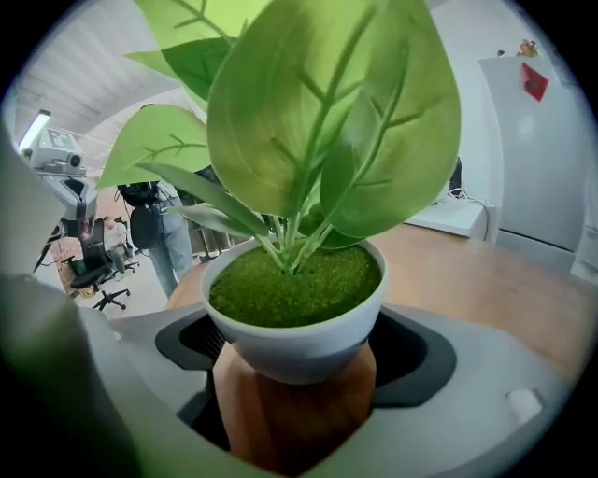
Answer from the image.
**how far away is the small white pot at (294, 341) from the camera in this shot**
That's 2.2 in.

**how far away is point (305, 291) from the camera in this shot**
That's 3.7 in.

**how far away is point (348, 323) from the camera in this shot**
That's 2.4 in.

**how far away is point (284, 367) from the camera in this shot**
That's 2.7 in.

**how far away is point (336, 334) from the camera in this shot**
That's 2.4 in.

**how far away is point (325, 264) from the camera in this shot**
That's 4.1 in.

